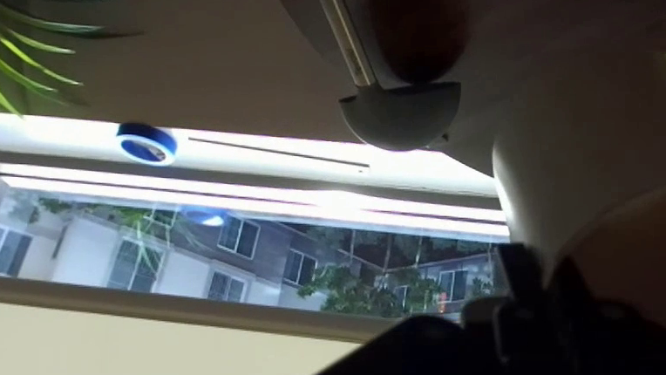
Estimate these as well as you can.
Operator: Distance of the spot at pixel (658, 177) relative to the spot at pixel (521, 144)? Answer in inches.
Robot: 1.9 in
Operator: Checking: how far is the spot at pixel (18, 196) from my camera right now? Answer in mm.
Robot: 1399 mm
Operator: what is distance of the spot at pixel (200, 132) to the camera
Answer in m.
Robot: 1.090 m
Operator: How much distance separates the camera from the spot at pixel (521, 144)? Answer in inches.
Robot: 7.0 in
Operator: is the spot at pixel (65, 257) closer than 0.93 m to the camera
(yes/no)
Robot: No
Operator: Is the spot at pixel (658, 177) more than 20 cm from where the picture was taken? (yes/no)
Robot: No
